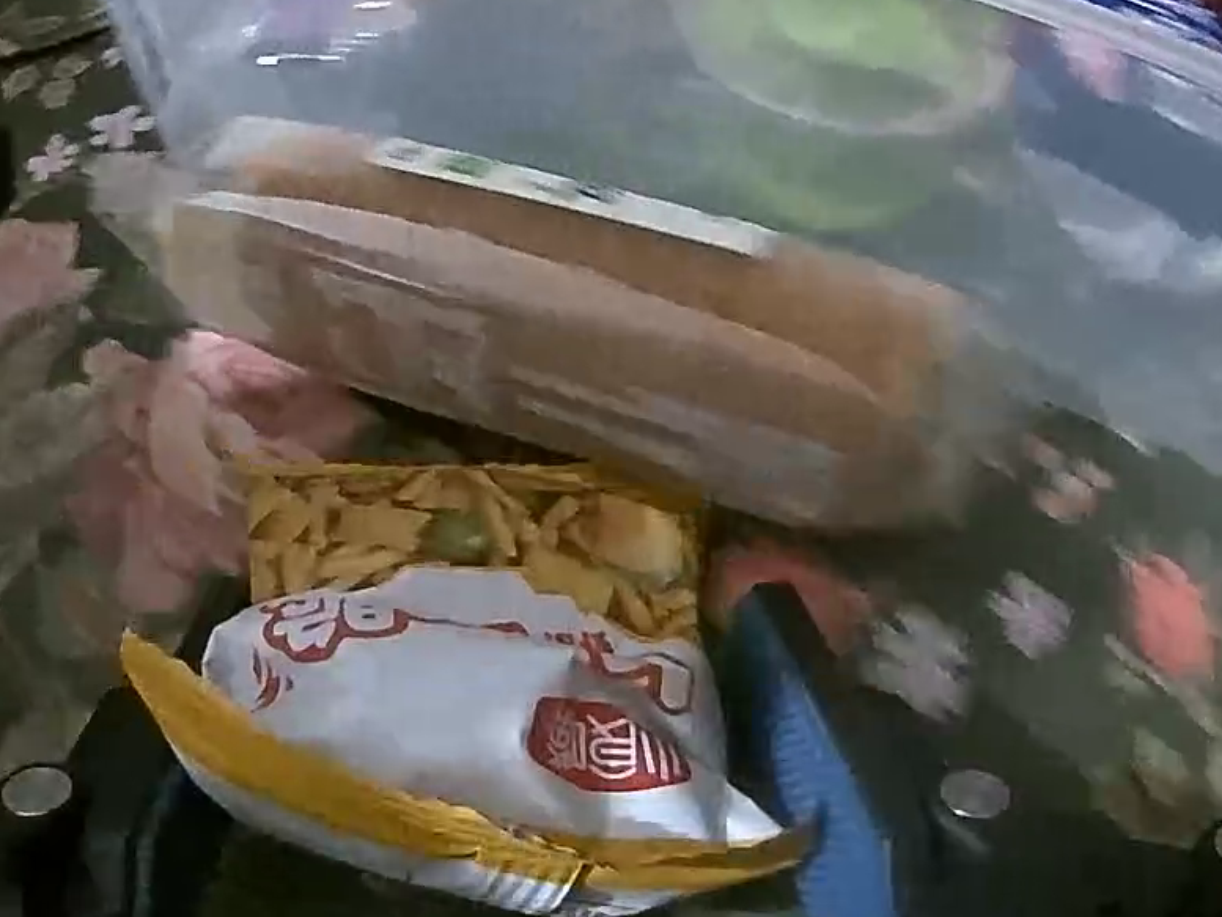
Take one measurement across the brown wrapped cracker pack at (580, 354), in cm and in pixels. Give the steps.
Physical span: about 3.4 cm
Edge pixels: (555, 449), (621, 207)
Span in pixels = sqrt((621 - 555)^2 + (449 - 207)^2) = 251 px
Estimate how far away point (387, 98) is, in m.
0.163
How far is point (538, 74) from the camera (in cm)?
14.2
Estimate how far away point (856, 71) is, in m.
0.114
